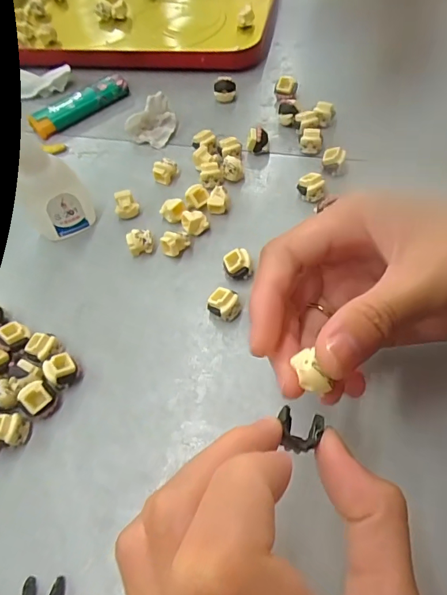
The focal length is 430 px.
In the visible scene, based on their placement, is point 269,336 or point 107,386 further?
point 107,386

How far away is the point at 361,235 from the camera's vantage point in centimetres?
17.2

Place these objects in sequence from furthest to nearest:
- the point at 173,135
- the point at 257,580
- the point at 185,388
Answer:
the point at 173,135 → the point at 185,388 → the point at 257,580

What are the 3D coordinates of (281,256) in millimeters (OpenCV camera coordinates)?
(23, -16, 167)

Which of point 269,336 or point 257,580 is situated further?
point 269,336

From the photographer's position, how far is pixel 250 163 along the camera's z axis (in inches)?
11.55

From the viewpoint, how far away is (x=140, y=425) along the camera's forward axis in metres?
0.206

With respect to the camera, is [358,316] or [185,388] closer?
[358,316]

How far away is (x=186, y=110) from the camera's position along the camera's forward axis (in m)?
0.325

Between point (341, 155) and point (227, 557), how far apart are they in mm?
248

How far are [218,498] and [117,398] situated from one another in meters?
0.139

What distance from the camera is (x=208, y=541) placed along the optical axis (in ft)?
0.252

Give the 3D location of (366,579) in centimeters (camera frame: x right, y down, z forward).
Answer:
(4.0, 7.8, 11.9)

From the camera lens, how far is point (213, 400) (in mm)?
210

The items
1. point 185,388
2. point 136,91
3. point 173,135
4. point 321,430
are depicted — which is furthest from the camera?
point 136,91

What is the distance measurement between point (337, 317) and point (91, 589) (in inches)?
5.77

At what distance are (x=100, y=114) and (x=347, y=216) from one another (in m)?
0.242

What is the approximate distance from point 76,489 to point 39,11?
0.437 m

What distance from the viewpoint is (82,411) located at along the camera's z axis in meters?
0.212

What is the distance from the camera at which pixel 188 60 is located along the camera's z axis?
0.341 metres

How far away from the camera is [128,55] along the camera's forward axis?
1.138 feet

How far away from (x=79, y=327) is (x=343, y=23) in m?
1.150

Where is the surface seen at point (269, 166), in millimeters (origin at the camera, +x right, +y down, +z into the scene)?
(31, -88, 290)
